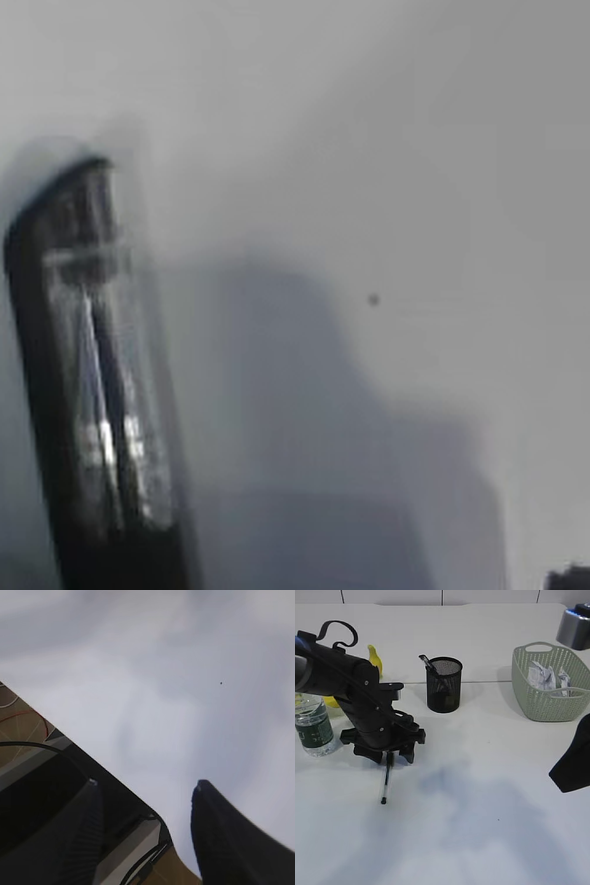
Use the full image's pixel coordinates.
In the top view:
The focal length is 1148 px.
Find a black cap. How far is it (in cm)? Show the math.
Pixel: (111, 525)
Edge pixels: (45, 505), (178, 481)
Size in the image = √((178 - 45)² + (505 - 481)²) = 135 px
Real size ≈ 1.4 cm
Depth = focal length · real size / size in the image = 1148 · 1.4 / 135 = 11.9 cm
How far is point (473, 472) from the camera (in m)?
0.127
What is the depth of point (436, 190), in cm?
12.4
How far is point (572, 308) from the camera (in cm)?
12.8
